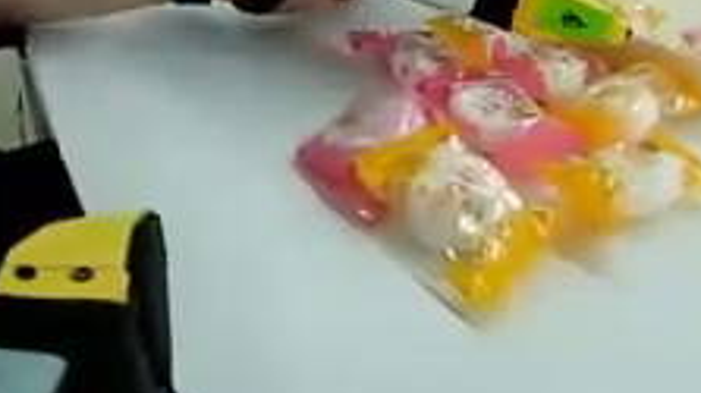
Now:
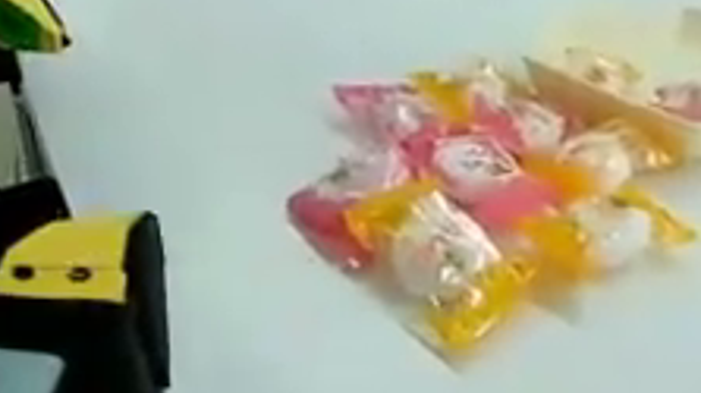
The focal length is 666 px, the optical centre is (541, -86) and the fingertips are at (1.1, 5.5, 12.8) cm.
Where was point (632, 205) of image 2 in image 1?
[661, 150]
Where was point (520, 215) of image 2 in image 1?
[542, 161]
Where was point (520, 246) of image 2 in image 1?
[542, 194]
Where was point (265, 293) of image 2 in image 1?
[271, 251]
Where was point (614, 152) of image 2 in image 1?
[641, 96]
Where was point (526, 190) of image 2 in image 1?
[549, 135]
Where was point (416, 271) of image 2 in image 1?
[433, 221]
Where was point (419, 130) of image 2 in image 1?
[436, 74]
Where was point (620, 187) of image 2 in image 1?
[649, 131]
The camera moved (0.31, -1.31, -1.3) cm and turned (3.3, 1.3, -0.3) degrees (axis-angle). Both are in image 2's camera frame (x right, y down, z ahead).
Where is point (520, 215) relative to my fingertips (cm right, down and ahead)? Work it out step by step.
Match in image 1: (542, 161)
Lens distortion: too large to triangulate
Depth ≈ 24.4 cm
Right of the camera ≈ -0.8 cm
Down from the camera ≈ 11.9 cm
Offset = (right, down, depth) − fingertips = (-0.8, 11.9, 24.4) − (1.1, 5.5, 12.8) = (-1.9, 6.4, 11.6) cm
Between the fingers? no
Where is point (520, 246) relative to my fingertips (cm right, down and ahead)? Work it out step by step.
Match in image 1: (542, 194)
Lens distortion: too large to triangulate
Depth ≈ 22.5 cm
Right of the camera ≈ -0.8 cm
Down from the camera ≈ 12.3 cm
Offset = (right, down, depth) − fingertips = (-0.8, 12.3, 22.5) − (1.1, 5.5, 12.8) = (-1.9, 6.8, 9.7) cm
Between the fingers? no
